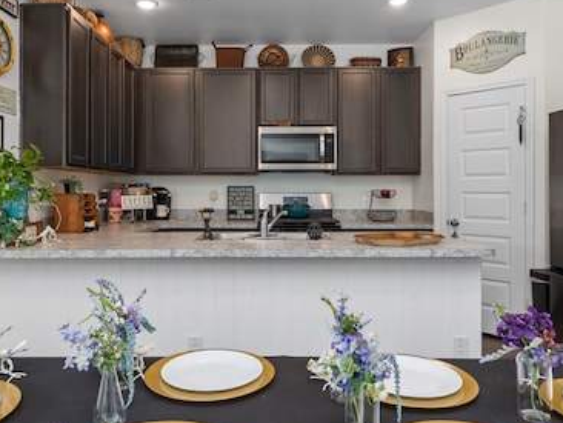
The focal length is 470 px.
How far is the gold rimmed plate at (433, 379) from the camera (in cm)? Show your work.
Endpoints: (400, 381), (479, 387)
Physical span: about 16.7 cm
Span in pixels = sqrt((479 - 400)^2 + (387 - 381)^2) = 79 px
Depth = focal length * physical span / span in pixels = 470 * 16.7 / 79 = 99.4 cm
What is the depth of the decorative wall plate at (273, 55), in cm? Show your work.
Endpoints: (257, 56), (289, 56)
Physical span: about 30.4 cm
Span in pixels = 289 - 257 = 32 px
Depth = focal length * physical span / span in pixels = 470 * 30.4 / 32 = 446.5 cm
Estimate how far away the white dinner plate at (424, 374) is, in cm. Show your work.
Endpoints: (388, 379), (460, 389)
Physical span: about 16.8 cm
Span in pixels = sqrt((460 - 388)^2 + (389 - 379)^2) = 73 px
Depth = focal length * physical span / span in pixels = 470 * 16.8 / 73 = 108.2 cm
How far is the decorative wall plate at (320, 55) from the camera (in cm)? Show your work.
Endpoints: (300, 56), (335, 56)
Physical span: about 32.4 cm
Span in pixels = 335 - 300 = 35 px
Depth = focal length * physical span / span in pixels = 470 * 32.4 / 35 = 435.1 cm
